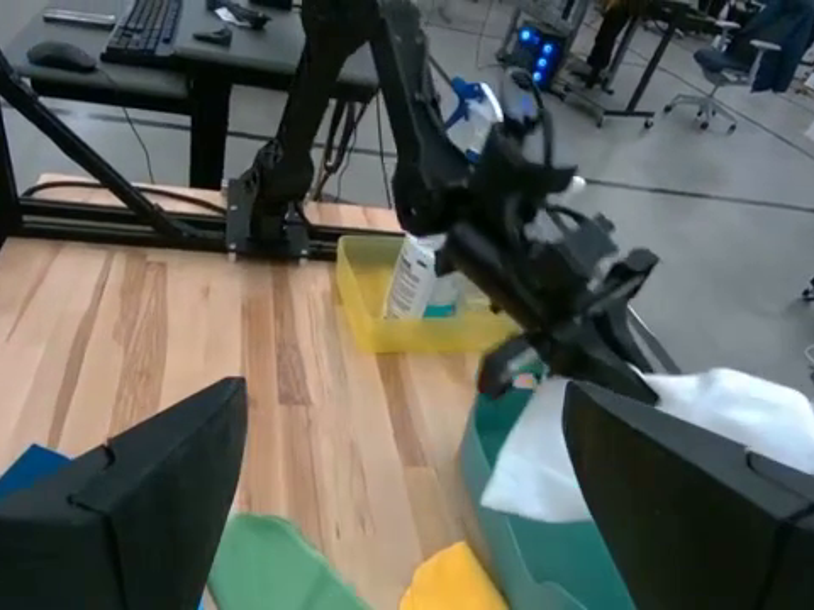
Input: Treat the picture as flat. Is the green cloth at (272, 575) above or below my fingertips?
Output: Below
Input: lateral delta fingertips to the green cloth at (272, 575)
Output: Left by 87 millimetres
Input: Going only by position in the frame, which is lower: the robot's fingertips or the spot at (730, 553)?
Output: The spot at (730, 553)
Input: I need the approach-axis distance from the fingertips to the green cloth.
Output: 280 millimetres
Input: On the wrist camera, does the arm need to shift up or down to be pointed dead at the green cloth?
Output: Down
